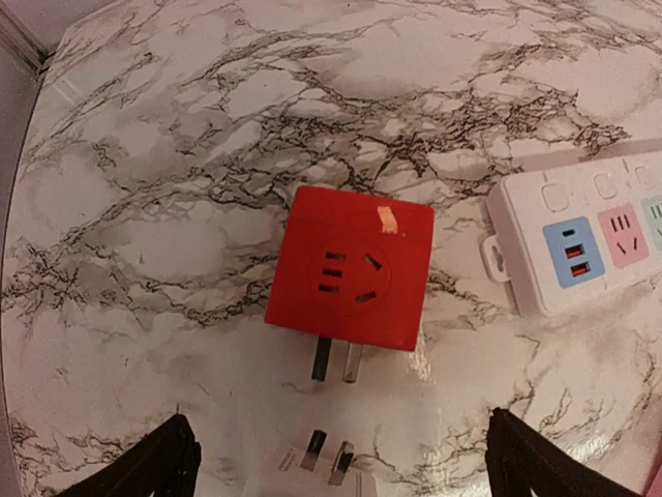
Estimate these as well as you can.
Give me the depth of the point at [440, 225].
0.196 m.
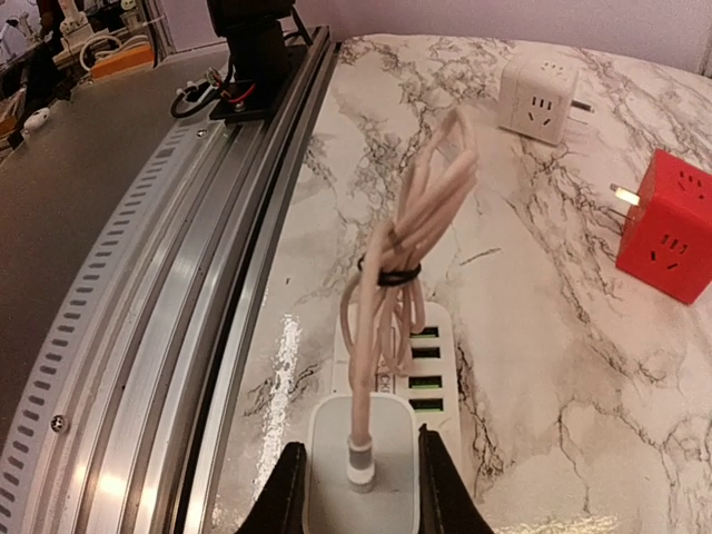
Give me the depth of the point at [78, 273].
0.243 m.
